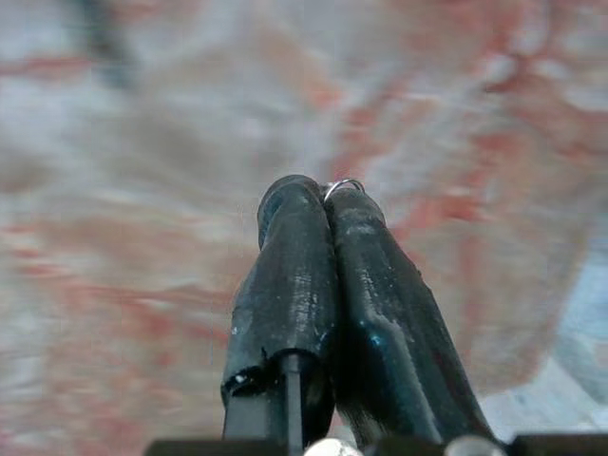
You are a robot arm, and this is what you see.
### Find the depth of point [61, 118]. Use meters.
0.261

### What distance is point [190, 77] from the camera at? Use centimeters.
26.4

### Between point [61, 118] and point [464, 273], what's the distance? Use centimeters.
41.7

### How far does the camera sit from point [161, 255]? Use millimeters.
337

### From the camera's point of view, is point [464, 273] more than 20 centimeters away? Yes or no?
yes

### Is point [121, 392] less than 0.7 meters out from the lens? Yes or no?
yes

